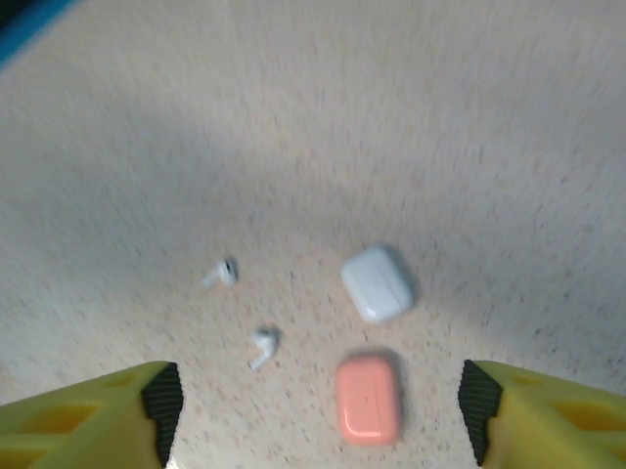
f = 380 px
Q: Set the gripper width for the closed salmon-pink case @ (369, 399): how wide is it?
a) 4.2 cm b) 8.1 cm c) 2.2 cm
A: a) 4.2 cm
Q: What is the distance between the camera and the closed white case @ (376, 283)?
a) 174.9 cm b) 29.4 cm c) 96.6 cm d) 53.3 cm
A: b) 29.4 cm
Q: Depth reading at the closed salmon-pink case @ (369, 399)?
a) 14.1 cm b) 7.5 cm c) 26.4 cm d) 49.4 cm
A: c) 26.4 cm
